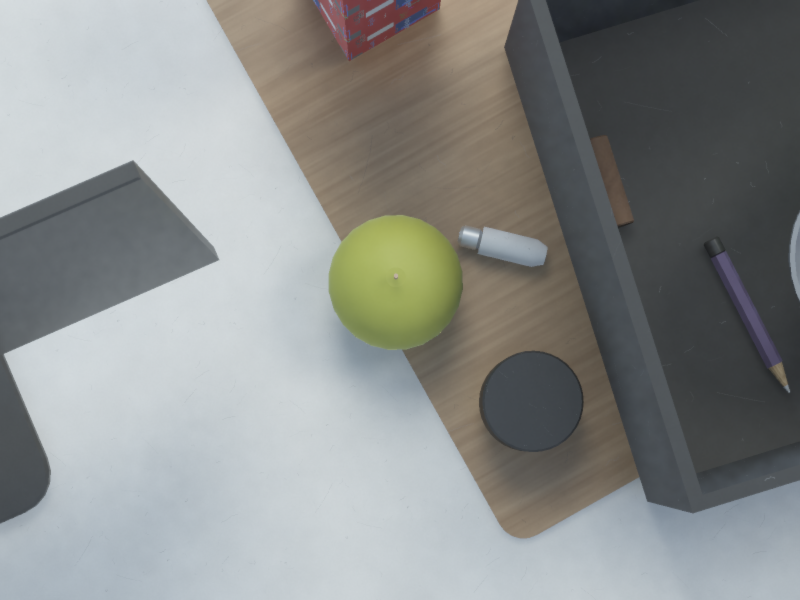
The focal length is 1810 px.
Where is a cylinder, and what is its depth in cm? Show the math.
Position in the image: (531, 401)
Opposite edges: (479, 401), (583, 401)
Span in pixels = 583 - 479 = 104 px
Real span ~ 6.3 cm
Distance from the camera = focal length * real span / span in pixels = 1810 * 6.3 / 104 = 109.6 cm
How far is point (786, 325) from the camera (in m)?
1.135
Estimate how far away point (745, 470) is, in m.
1.033
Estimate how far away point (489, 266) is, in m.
1.139
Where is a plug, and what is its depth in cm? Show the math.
Position in the image: (503, 245)
Opposite edges: (459, 234), (545, 255)
Span in pixels = sqrt((545 - 459)**2 + (255 - 234)**2) = 89 px
Real span ~ 5.5 cm
Distance from the camera = focal length * real span / span in pixels = 1810 * 5.5 / 89 = 111.9 cm
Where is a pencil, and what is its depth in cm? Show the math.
Position in the image: (746, 309)
Opposite edges: (710, 239), (789, 392)
Span in pixels = sqrt((789 - 710)**2 + (392 - 239)**2) = 172 px
Real span ~ 10.7 cm
Distance from the camera = focal length * real span / span in pixels = 1810 * 10.7 / 172 = 112.6 cm
